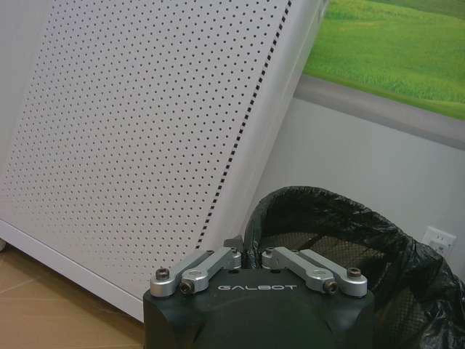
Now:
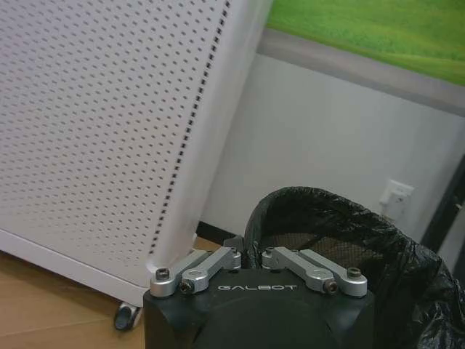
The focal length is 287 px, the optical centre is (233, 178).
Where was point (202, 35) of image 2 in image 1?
[242, 91]
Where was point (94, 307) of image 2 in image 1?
[126, 332]
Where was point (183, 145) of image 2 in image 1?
[219, 187]
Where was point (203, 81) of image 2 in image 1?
[240, 130]
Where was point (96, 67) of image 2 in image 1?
[149, 115]
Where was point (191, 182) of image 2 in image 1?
[224, 221]
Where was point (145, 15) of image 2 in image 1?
[193, 73]
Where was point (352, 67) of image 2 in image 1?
[388, 112]
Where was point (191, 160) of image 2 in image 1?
[225, 200]
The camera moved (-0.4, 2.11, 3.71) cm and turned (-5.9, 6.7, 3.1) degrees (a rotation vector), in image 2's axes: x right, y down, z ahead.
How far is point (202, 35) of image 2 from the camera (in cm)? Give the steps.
In image 1: (242, 91)
Lens distortion: small
With the camera's turn undone = (242, 91) rotated by (5.9, -6.7, -3.1) degrees = (202, 58)
Shift in y = 58 − 35 = 23 px
Pixels from centre = 58 − 178 = -120 px
Depth = (focal length × move down − pixels from centre × move ahead) ÷ shift = (287 × 2.11 − (-120) × 3.71) ÷ 23 = (605.57 − (-445.2)) ÷ 23 = 1050.77 ÷ 23 = 45.7 cm
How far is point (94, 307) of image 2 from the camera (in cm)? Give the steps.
In image 1: (126, 332)
Lens distortion: small
With the camera's turn undone = (126, 332) rotated by (5.9, -6.7, -3.1) degrees = (100, 309)
Shift in x = 100 − 94 = 6 px, too small to triangulate
Depth by eye ≈ 58.2 cm
